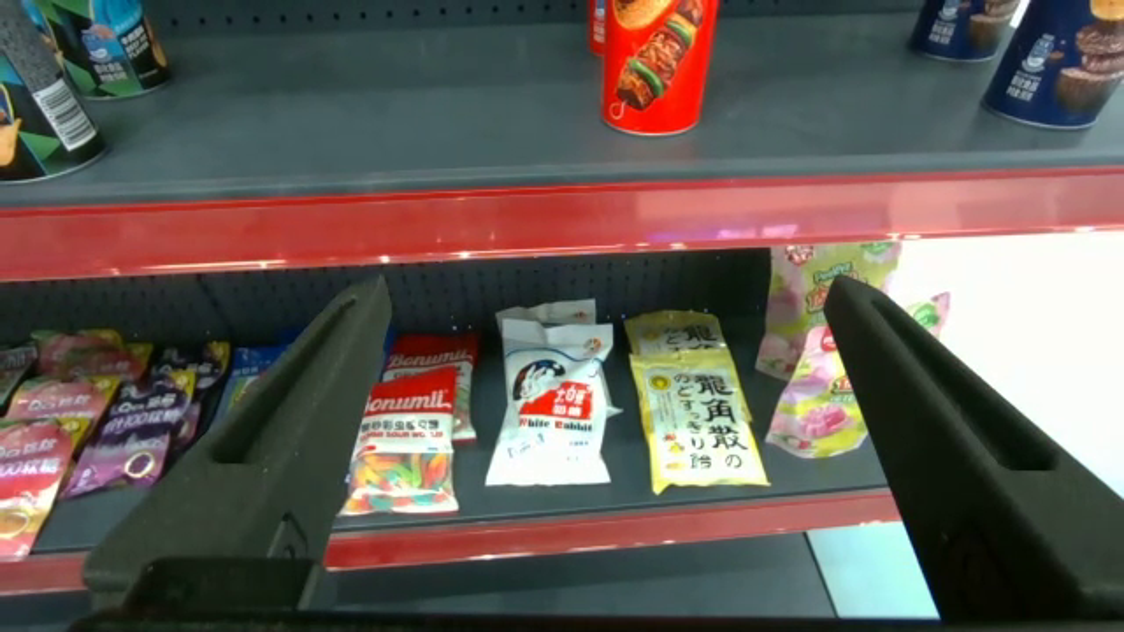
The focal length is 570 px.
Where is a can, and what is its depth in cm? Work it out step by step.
Location: (657, 28)
Edges: (605, 63), (707, 69)
Apparent span = √((707 − 605)² + (69 − 63)²) = 102 px
True span ≈ 6.2 cm
Depth = focal length × true span ÷ apparent span = 570 × 6.2 ÷ 102 = 34.6 cm
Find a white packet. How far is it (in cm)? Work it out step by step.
Location: (552, 432)
Edges: (547, 483), (551, 327)
Apparent span = √((551 − 547)² + (483 − 327)²) = 156 px
True span ≈ 20.5 cm
Depth = focal length × true span ÷ apparent span = 570 × 20.5 ÷ 156 = 74.9 cm
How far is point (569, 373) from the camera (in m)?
0.729
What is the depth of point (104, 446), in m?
0.688
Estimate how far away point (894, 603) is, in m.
0.991
